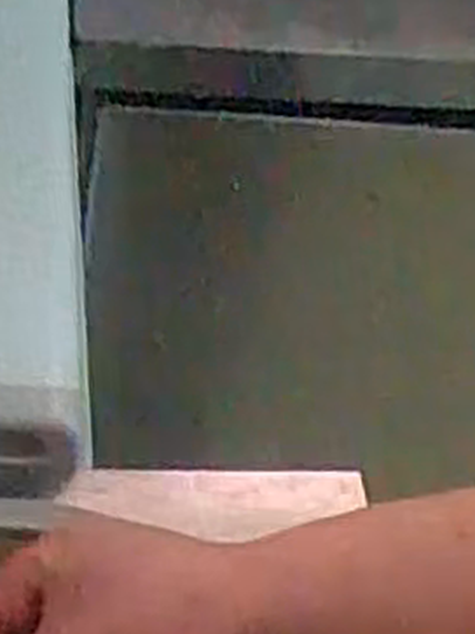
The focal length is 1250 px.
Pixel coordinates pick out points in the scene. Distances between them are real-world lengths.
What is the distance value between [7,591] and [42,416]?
257 millimetres

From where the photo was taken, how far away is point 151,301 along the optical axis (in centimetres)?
106.2

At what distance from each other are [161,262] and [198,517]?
0.354 metres

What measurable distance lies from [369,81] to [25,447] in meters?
0.568

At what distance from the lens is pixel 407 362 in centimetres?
115.1

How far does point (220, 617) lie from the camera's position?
1.443 feet

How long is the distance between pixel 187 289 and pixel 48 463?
13.92 inches

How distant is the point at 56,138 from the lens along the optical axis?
3.525ft

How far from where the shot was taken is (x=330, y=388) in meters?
1.154

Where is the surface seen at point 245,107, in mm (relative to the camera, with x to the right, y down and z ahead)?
(5, -186, 1158)

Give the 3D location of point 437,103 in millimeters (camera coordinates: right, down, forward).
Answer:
(182, -193, 1209)

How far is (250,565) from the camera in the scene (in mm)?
441

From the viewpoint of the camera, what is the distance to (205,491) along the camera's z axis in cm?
74.8

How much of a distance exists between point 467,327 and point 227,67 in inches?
12.46

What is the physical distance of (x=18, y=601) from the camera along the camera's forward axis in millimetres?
464

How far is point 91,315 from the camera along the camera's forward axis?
1.052m

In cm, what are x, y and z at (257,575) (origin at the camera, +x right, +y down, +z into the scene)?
(0.7, 9.1, 44.0)
